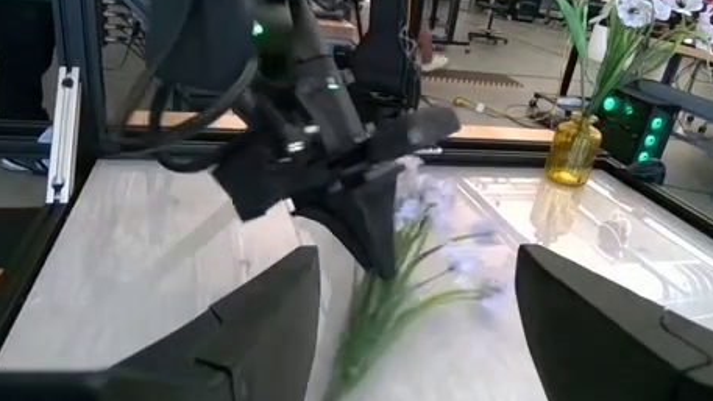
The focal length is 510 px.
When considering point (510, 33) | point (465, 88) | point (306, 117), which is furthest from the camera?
point (510, 33)

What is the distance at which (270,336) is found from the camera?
7.2 centimetres

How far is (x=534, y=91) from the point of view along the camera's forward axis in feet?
15.59

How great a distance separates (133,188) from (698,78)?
4.21 meters

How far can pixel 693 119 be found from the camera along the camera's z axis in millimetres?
3481

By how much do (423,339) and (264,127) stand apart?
0.21 metres

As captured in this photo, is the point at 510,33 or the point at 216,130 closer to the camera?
the point at 216,130

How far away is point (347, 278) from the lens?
0.45m

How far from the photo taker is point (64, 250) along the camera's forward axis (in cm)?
43.8

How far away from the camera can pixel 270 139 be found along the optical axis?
0.909ft

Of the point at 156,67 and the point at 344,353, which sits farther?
the point at 344,353

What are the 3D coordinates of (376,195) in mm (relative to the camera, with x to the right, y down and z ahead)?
(13, -3, 320)

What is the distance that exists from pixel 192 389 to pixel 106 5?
63.8 centimetres

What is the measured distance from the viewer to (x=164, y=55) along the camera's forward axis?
0.838 feet

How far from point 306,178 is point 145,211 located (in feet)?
0.91

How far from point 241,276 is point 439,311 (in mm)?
169

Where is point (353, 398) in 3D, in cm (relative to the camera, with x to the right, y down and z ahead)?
(-0.2, 12.8, 33.2)

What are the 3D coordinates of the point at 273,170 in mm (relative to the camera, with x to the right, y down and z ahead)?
(-45, -16, 277)

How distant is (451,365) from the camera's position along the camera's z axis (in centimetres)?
37.0

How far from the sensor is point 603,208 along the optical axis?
0.66 meters

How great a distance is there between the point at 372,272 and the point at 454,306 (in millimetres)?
121

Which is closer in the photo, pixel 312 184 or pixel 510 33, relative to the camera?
pixel 312 184

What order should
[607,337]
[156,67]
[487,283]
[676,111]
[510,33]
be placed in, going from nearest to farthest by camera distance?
[607,337]
[156,67]
[487,283]
[676,111]
[510,33]
